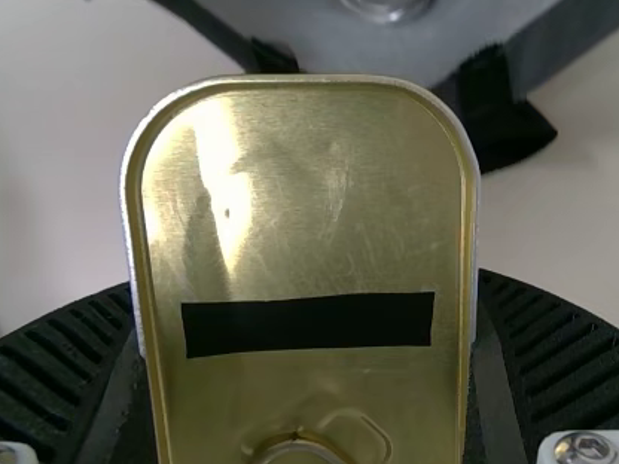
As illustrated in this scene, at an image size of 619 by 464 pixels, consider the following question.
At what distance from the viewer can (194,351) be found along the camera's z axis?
9.6cm

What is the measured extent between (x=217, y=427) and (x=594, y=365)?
0.06 metres

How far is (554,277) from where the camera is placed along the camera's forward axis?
265 mm

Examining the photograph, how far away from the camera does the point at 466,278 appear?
0.09 metres

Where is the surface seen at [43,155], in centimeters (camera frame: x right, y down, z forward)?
(-14.5, -4.2, 33.3)

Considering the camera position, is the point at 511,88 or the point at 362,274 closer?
the point at 362,274

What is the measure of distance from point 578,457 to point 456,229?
41 millimetres

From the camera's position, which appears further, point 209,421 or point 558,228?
point 558,228

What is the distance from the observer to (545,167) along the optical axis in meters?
0.28

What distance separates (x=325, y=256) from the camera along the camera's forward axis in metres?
0.09

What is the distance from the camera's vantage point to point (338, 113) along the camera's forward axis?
0.299ft

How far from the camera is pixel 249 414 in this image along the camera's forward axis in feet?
0.32

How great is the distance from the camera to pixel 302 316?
3.74 inches

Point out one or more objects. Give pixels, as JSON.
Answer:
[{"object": "black band", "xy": [307, 323]}]

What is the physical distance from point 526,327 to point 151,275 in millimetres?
61

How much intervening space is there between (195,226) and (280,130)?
2.0 cm

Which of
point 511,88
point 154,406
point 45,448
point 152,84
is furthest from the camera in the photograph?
point 152,84

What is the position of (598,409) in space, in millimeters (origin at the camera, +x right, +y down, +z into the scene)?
(38, 23, 73)
